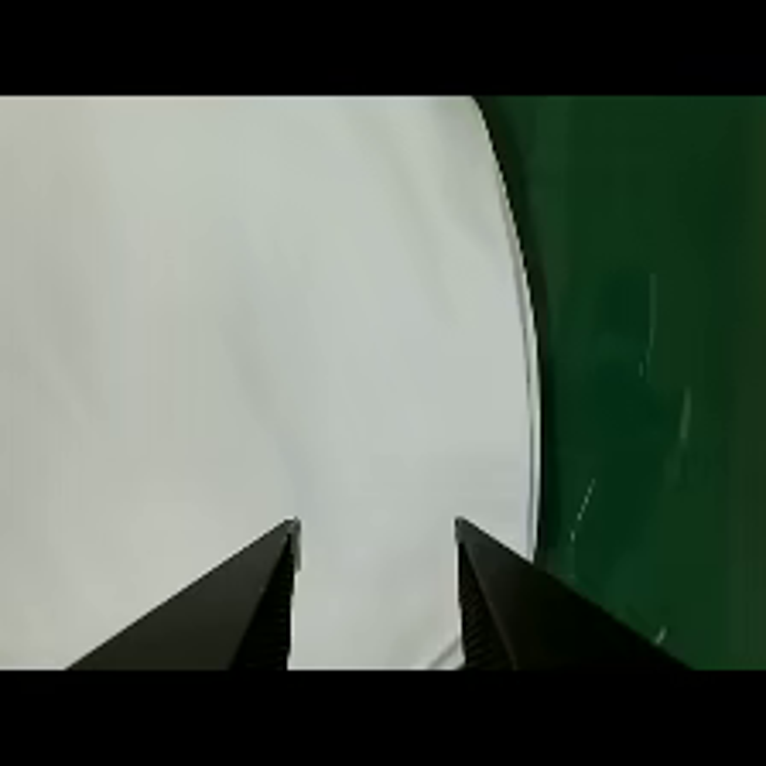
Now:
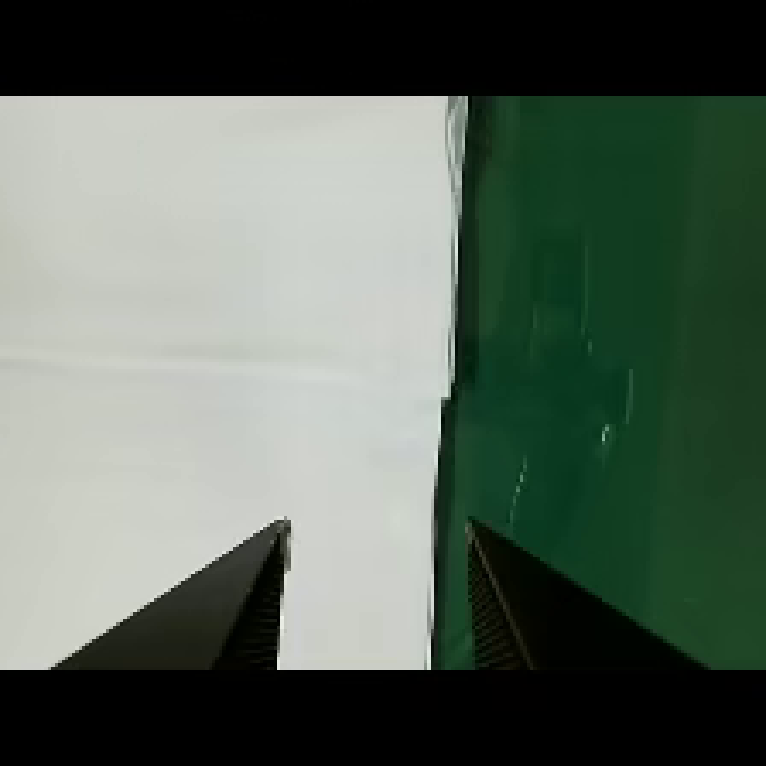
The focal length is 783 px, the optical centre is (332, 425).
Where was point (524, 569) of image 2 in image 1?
on the gripper
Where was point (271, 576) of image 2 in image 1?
on the gripper
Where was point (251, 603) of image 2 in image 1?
on the gripper
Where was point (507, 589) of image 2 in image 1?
on the gripper
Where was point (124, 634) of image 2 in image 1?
on the gripper
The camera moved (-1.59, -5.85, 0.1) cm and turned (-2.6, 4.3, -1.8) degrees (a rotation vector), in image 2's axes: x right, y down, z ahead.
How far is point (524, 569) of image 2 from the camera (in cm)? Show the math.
Match in image 1: it moves with the camera, so can't triangulate
Depth by eye ≈ 14.2 cm
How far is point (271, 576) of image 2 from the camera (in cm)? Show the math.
Match in image 1: it moves with the camera, so can't triangulate
Depth by eye ≈ 14.3 cm
